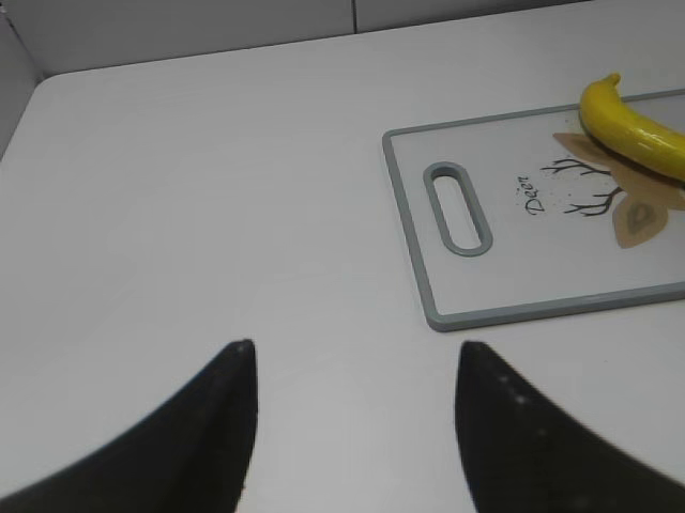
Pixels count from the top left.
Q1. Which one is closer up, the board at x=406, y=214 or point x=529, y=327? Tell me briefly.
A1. Measured from the camera, the closer of the board at x=406, y=214 and point x=529, y=327 is point x=529, y=327.

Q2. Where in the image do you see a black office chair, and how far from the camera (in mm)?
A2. This image doesn't seem to have a black office chair in it.

